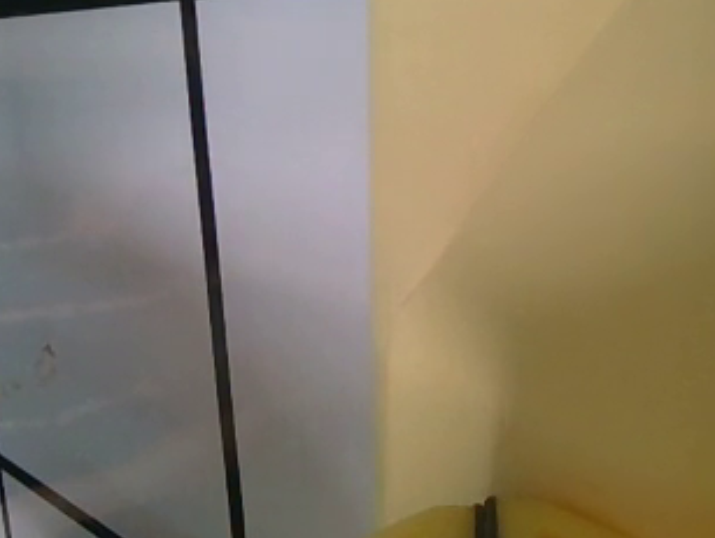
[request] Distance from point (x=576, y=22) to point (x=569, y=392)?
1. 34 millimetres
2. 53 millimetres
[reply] 1.
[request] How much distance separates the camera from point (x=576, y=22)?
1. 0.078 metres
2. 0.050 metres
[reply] 1.
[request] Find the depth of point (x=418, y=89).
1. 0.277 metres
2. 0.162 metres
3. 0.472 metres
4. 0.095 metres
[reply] 4.
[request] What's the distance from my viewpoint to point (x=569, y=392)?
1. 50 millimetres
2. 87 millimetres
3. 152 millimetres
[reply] 2.
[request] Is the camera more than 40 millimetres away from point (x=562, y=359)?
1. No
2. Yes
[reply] 2.
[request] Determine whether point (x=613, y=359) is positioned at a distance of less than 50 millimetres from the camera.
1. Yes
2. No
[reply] 2.
